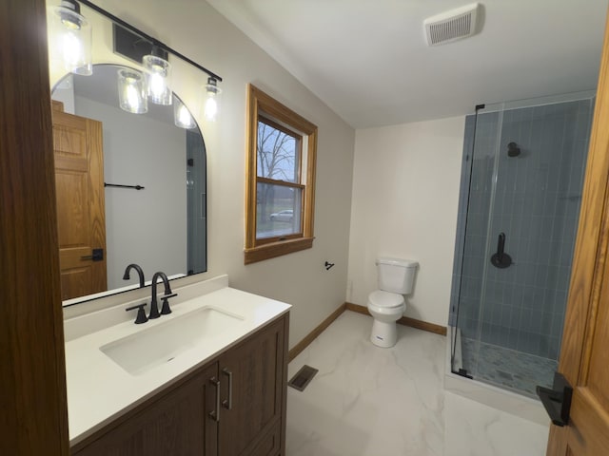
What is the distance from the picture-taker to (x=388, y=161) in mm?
2949

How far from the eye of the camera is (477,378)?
1.95 metres

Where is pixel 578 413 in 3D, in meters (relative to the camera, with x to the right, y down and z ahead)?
(0.64, 0.43, 0.59)

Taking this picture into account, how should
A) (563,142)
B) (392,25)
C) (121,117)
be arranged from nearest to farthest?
(121,117) < (392,25) < (563,142)

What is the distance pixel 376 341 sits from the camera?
2518mm

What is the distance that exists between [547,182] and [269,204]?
96.5 inches

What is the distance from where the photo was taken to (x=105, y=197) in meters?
1.08

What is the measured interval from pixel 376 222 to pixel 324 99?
151 cm

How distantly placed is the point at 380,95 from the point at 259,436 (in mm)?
2511

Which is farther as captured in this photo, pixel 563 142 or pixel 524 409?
pixel 563 142

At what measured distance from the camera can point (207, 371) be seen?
889 mm

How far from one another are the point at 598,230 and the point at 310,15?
152cm

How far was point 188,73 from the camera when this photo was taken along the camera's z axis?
1241mm

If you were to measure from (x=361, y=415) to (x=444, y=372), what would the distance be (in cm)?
84

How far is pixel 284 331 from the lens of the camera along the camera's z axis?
130cm

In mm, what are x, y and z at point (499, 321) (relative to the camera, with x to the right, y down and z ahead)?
(1918, 924, 2514)

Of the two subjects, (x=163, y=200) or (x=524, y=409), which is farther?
(x=524, y=409)

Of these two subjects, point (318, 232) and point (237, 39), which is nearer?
point (237, 39)

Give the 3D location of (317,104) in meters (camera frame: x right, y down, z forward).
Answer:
(0.11, -1.10, 2.28)

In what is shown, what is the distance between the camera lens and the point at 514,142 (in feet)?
7.58

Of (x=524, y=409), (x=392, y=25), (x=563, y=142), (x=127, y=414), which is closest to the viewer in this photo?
(x=127, y=414)

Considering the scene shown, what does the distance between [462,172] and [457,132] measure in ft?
1.35

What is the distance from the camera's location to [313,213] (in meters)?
2.36
